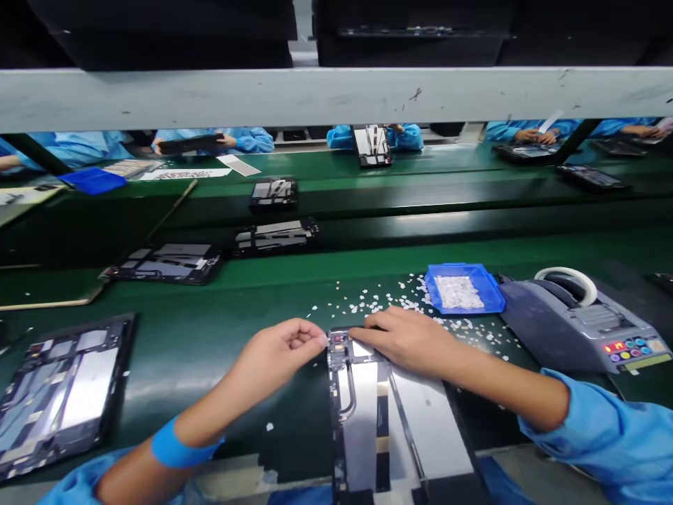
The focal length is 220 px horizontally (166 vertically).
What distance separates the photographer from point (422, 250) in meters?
0.59

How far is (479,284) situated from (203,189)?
3.306 ft

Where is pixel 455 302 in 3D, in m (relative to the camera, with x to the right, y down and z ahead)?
(0.262, 0.145, 0.468)

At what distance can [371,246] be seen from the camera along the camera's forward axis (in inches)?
24.51

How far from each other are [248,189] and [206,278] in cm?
48.9

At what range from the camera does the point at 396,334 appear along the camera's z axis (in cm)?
26.7

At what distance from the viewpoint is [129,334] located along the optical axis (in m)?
0.47

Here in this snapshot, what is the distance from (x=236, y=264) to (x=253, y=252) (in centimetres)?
5.8

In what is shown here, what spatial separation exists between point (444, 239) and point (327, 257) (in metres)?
0.34

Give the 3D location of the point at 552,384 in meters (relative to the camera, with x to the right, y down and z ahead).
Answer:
(0.247, 0.199, 0.234)

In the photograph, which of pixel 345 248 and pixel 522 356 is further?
pixel 345 248

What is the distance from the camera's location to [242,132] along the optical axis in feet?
3.96

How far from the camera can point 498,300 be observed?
42.1 centimetres

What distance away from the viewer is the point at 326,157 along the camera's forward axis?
118.8cm

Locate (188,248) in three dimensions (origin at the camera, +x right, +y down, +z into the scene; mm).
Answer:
(-393, -13, 632)

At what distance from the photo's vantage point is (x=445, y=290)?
1.616ft

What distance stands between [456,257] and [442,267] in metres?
0.13

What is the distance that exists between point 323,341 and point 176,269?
0.48m

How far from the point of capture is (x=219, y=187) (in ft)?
2.90
